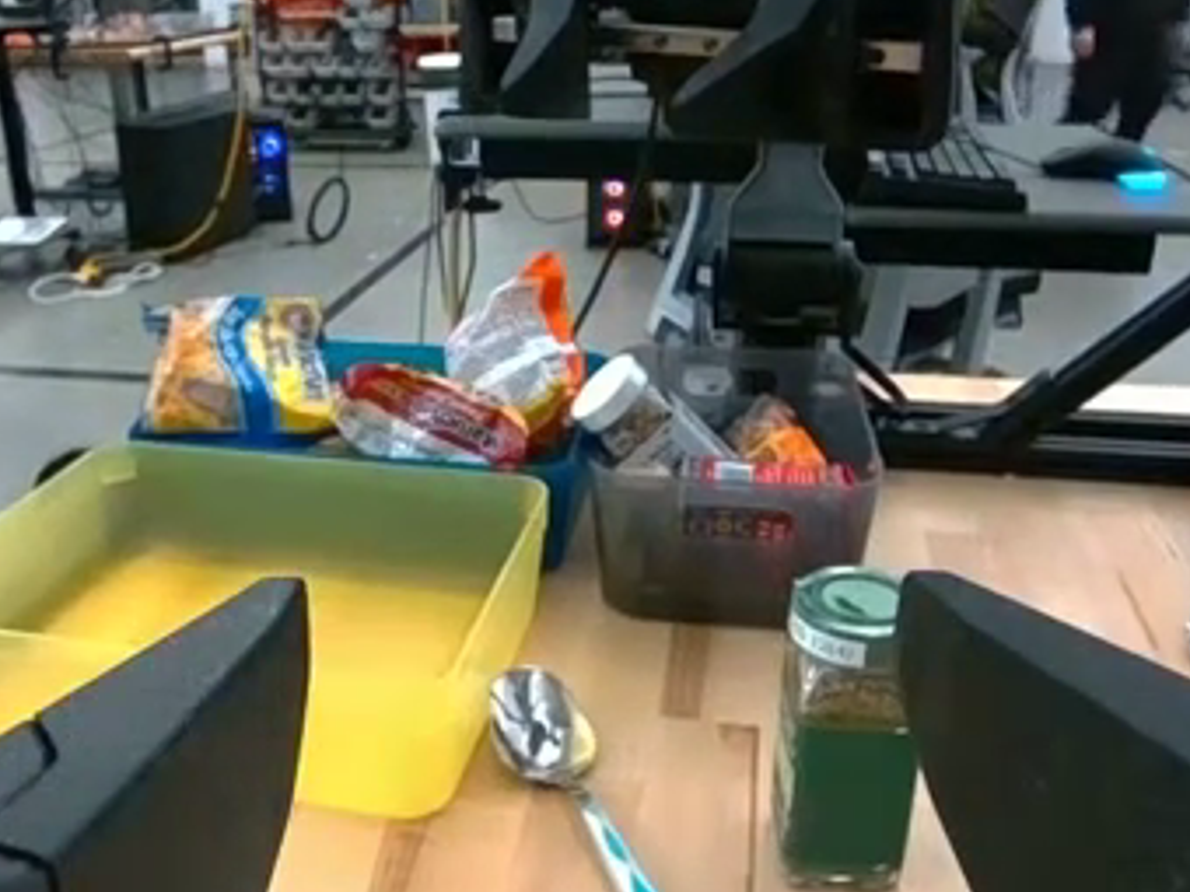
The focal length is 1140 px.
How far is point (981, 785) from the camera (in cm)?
9.0
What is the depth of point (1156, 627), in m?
0.543
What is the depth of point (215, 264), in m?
4.411
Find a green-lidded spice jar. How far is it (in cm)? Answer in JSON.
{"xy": [845, 722], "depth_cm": 36.8}
